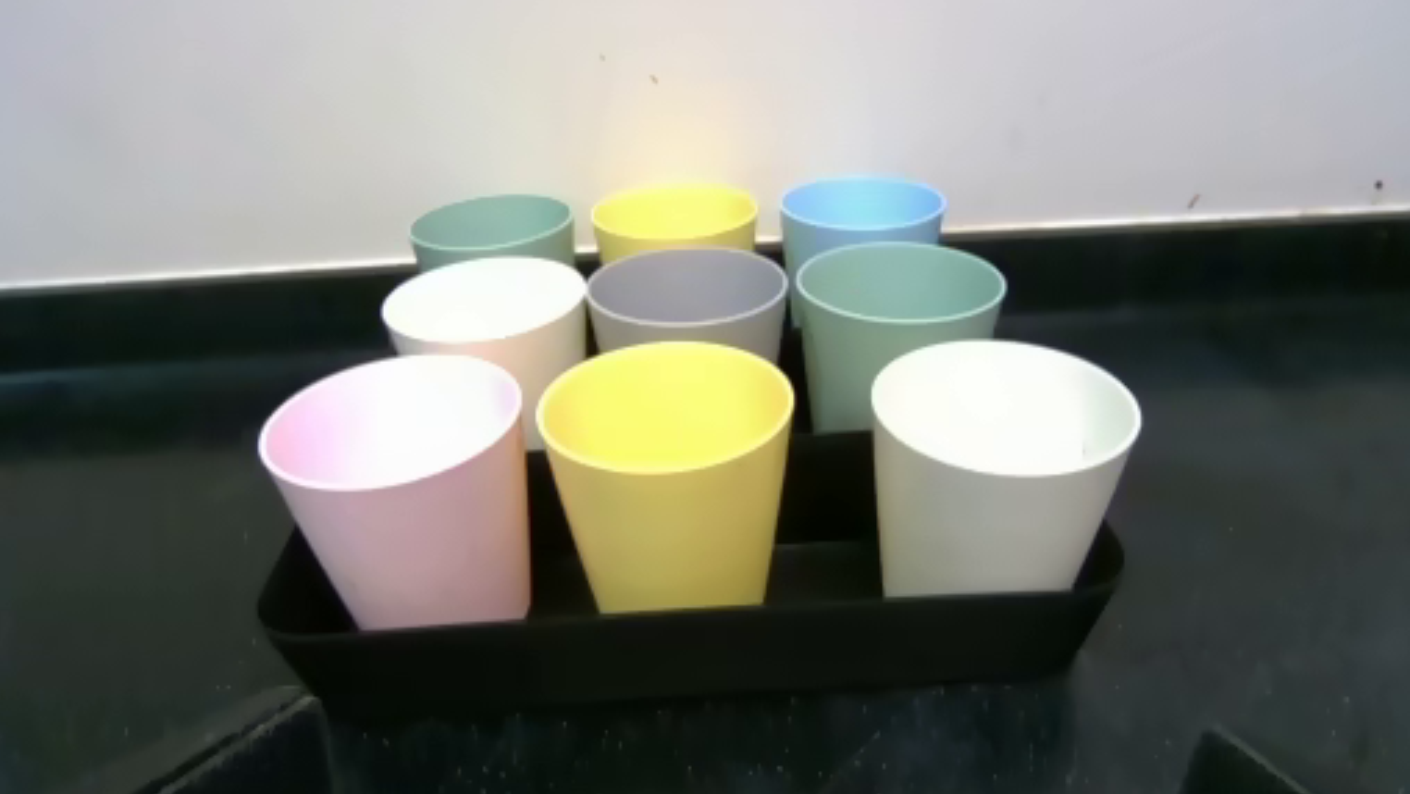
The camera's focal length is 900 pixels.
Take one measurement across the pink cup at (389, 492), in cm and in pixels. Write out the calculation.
True size ≈ 6.7 cm
Endpoints: (284, 499), (522, 485)
Apparent size = √((522 - 284)² + (499 - 485)²) = 238 px
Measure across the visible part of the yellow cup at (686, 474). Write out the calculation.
True size ≈ 6.7 cm
Endpoints: (557, 482), (784, 468)
Apparent size = √((784 - 557)² + (482 - 468)²) = 227 px
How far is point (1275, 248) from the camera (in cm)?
49.9
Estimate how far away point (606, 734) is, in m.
0.281
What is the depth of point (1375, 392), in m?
0.427
